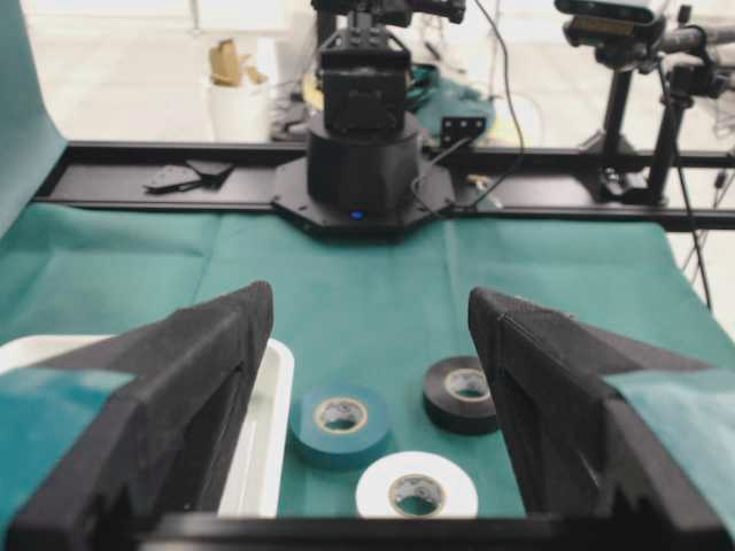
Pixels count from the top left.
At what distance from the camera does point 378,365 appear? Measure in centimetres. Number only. 60
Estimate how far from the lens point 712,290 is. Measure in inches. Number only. 30
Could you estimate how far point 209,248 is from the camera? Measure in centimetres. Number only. 76
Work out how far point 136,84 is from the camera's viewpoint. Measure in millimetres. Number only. 3543
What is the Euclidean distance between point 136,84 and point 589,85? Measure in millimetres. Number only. 2349
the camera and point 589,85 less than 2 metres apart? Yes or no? No.
